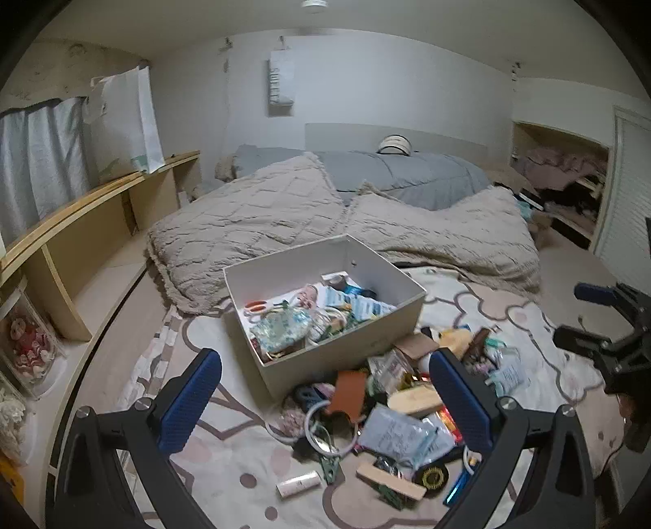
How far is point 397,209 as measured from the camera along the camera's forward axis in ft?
2.70

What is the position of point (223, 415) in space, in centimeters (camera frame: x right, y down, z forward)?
(-15.1, 20.8, 31.8)

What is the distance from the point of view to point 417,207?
2.929ft

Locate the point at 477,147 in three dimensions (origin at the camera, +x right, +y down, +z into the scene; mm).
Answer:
(973, -830, 1192)

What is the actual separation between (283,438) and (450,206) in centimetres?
105.5

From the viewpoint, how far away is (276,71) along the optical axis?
2.703 ft

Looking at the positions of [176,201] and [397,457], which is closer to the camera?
[397,457]

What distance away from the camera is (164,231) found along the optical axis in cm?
59.4

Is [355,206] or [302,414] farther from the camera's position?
[355,206]

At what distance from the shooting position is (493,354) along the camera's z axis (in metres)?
0.39

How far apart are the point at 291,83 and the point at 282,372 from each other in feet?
3.80

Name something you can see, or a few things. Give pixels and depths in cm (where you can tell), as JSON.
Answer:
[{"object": "grey duvet", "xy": [407, 179], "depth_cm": 94.2}, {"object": "wooden shelf", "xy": [81, 227]}, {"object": "white cardboard box", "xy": [346, 354], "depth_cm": 37.2}, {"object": "brown leather sleeve", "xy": [346, 392], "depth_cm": 33.3}, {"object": "blanket", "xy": [228, 455], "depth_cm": 26.5}, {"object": "white tube", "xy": [296, 483], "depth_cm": 22.8}]

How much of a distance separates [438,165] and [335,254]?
0.75 m

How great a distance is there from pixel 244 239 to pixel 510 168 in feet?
5.10

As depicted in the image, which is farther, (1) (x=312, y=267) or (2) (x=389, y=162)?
(2) (x=389, y=162)

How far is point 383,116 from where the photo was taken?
1.09m

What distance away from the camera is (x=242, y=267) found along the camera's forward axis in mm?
499

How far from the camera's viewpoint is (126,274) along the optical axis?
0.60m
